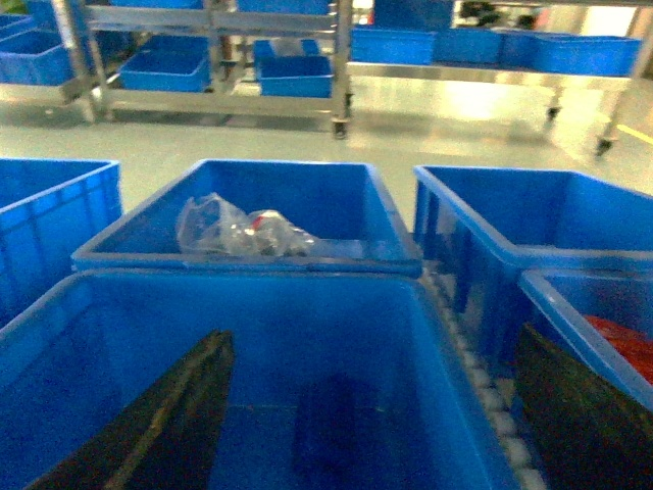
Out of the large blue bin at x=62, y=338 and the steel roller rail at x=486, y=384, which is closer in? The large blue bin.
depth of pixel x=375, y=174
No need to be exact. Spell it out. Seventy-six centimetres.
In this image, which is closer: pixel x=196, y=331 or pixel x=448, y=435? Pixel x=448, y=435.
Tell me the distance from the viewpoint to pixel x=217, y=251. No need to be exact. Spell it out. Fifty-seven centimetres.
